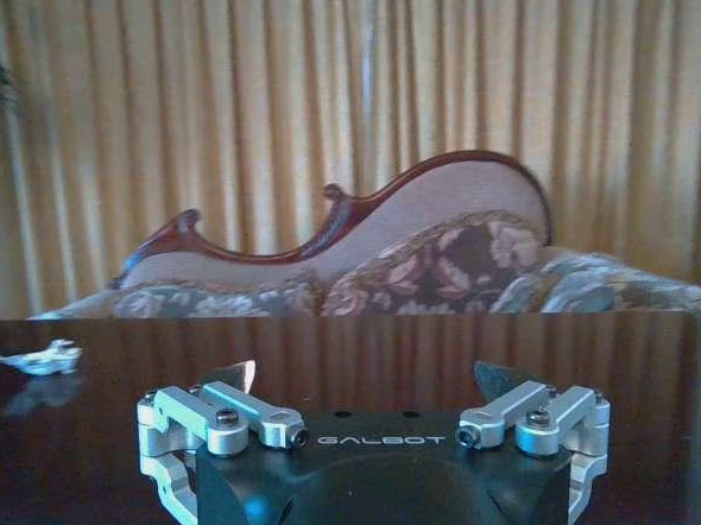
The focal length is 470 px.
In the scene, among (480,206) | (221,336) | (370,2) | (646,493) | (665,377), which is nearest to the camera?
(646,493)

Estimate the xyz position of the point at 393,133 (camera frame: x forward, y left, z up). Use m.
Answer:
(2.213, -0.205, 0.613)

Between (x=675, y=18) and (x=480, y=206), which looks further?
(x=675, y=18)

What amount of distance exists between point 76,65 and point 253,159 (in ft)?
3.172

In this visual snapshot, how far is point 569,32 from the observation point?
2146 mm

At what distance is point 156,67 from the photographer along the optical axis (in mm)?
2197

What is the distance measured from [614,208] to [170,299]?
2.056m

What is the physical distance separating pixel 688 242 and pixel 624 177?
1.437 ft

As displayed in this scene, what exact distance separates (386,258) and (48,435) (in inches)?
49.68

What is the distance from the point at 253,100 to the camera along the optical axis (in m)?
2.203

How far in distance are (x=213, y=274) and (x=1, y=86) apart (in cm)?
122.1

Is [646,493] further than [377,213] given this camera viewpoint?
No

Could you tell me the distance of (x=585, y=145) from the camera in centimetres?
224.3

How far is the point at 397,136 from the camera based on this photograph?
221.9cm

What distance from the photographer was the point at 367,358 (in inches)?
18.51

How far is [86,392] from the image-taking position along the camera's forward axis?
1.322ft

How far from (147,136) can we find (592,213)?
2.221 meters

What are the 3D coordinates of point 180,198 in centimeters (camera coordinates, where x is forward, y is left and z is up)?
(230.2, 85.2, 31.7)

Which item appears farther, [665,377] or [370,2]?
[370,2]

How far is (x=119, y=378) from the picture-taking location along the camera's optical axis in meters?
0.430

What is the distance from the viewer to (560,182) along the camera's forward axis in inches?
89.09

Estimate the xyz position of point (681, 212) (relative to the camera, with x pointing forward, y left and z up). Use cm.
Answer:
(222.6, -157.8, 24.1)

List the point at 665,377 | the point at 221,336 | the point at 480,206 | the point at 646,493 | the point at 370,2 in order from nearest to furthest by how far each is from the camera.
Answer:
the point at 646,493 < the point at 665,377 < the point at 221,336 < the point at 480,206 < the point at 370,2
